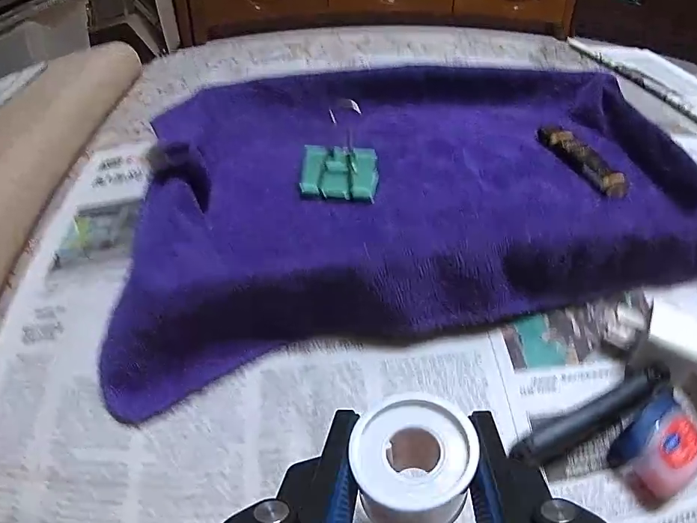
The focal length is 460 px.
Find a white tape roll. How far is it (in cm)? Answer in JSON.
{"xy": [412, 451], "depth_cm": 10.1}
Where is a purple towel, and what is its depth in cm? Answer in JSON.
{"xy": [254, 272], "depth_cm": 16.8}
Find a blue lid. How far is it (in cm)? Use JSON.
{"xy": [629, 444], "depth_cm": 15.6}
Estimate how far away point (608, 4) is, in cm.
185.4
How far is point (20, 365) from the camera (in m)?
0.17
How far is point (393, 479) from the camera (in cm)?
9.0
